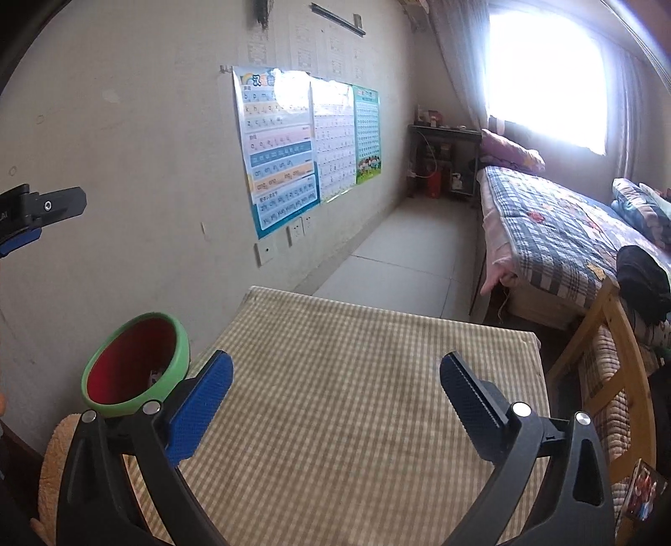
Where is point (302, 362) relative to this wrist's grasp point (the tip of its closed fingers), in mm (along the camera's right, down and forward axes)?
(-50, 82, 236)

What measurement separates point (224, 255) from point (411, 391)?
65.6 cm

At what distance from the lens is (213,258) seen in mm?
700

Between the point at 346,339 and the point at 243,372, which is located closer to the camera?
the point at 243,372

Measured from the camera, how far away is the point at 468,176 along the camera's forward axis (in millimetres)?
2154

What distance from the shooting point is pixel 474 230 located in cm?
174.1

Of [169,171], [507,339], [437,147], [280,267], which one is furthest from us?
[437,147]

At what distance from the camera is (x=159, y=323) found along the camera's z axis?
42.6 centimetres

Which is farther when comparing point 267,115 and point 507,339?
point 267,115

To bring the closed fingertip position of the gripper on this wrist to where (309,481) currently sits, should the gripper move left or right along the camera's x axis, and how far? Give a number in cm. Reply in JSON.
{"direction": "left", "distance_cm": 3.0}

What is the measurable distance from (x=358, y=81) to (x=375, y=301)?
3.944ft

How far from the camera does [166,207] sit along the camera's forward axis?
0.52 m

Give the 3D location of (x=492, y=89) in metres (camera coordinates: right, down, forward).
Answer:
(1.565, -1.921, 1.662)

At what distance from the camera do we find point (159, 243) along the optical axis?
0.53m

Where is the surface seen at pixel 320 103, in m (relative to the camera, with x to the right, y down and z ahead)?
(-0.067, -0.764, 0.910)

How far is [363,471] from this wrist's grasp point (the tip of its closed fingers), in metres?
0.20

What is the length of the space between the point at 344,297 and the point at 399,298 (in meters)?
0.26

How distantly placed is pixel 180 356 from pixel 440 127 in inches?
104.15

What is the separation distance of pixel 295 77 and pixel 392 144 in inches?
47.35

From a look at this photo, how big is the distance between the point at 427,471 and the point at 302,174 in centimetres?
101.5

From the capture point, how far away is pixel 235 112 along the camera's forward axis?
1.959 ft

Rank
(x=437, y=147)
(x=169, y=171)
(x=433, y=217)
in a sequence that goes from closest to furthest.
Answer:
(x=169, y=171) < (x=433, y=217) < (x=437, y=147)

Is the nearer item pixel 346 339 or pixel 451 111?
pixel 346 339

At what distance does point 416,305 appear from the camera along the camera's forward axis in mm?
1133

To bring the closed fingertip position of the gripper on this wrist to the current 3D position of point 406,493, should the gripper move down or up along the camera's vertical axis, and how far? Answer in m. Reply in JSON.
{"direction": "down", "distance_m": 0.191}

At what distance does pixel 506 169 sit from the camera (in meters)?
1.55

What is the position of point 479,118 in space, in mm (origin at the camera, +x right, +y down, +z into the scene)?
(1417, -1620, 1873)
